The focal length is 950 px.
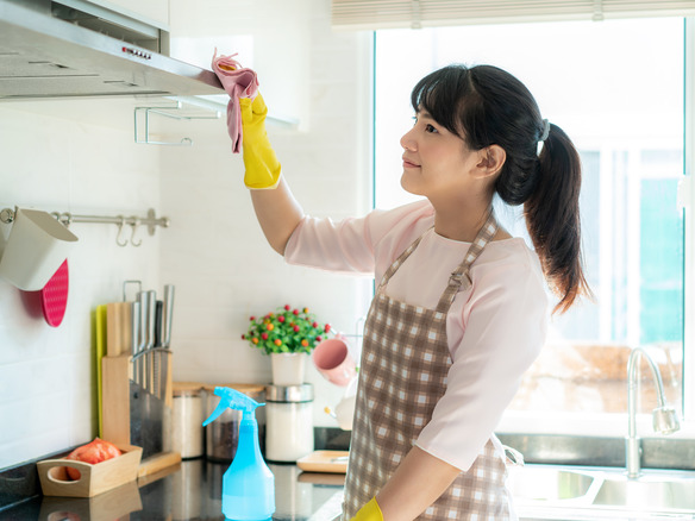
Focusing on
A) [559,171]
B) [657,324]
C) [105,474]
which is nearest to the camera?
[559,171]

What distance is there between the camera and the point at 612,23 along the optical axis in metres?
2.48

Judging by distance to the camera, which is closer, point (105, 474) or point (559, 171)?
point (559, 171)

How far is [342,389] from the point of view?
2510mm

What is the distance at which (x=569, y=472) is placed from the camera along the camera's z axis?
2352 millimetres

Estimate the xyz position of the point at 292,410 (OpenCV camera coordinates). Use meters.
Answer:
(-0.14, 0.38, 2.42)

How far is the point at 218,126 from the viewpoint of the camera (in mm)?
2235

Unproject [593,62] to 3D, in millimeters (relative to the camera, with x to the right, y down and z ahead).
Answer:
(636, -513, 2472)

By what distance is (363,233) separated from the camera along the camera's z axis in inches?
65.9

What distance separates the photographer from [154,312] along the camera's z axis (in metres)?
2.33

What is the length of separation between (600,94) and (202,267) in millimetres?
1147

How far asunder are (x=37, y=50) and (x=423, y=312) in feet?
2.19

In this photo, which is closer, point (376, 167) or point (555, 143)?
point (555, 143)

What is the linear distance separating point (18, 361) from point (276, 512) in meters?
0.63

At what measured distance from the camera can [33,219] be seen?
1921 mm

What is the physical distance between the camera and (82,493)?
6.72ft

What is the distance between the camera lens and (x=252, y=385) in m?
2.48

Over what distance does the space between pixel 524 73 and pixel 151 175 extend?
3.36 feet

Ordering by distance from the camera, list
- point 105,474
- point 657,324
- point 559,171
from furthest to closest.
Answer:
point 657,324 > point 105,474 > point 559,171

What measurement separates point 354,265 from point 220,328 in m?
0.96

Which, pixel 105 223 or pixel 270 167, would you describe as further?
pixel 105 223

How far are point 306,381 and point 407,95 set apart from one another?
0.81m

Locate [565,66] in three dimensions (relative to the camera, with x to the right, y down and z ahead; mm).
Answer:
(566, -504, 2473)
